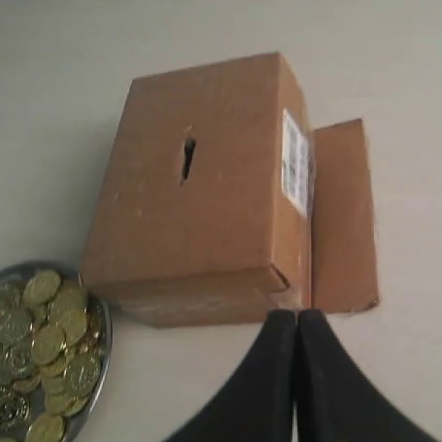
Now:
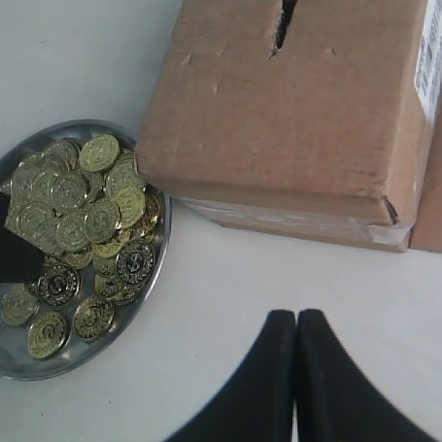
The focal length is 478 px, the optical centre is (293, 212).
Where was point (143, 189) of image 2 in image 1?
[84, 310]
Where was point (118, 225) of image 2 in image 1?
[63, 345]
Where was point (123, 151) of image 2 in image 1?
[64, 281]
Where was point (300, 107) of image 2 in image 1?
[205, 215]
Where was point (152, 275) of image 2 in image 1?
[98, 382]
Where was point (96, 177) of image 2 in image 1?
[40, 308]
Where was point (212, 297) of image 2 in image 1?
[154, 392]
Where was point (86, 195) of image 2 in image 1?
[32, 325]
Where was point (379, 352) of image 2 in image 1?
hidden
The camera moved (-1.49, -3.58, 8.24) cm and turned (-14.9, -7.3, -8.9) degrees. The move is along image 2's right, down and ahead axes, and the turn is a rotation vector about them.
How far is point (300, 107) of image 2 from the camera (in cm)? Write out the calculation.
Same point in image 1: (205, 215)
Lens distortion: small
Corrected for the turn = (205, 215) rotated by (14.9, 7.3, 8.9) degrees = (275, 80)
Parallax in y = 80 - 107 = -27 px
Pixels from centre = 80 - 212 = -132 px
Depth = (focal length × move down - pixels from centre × move ahead) / parallax = (478 × (-3.58) - (-132) × 8.24) / (-27) = (-1711.24 - (-1087.68)) / (-27) = -623.56 / (-27) = 23.1 cm
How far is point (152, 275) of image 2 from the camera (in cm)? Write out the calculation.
Same point in image 1: (98, 382)
Lens distortion: small
Corrected for the turn = (98, 382) rotated by (14.9, 7.3, 8.9) degrees = (161, 223)
Parallax in y = 223 - 275 = -52 px
Pixels from centre = 223 - 212 = 11 px
Depth = (focal length × move down - pixels from centre × move ahead) / parallax = (478 × (-3.58) - 11 × 8.24) / (-52) = (-1711.24 - 90.64) / (-52) = -1801.88 / (-52) = 34.7 cm
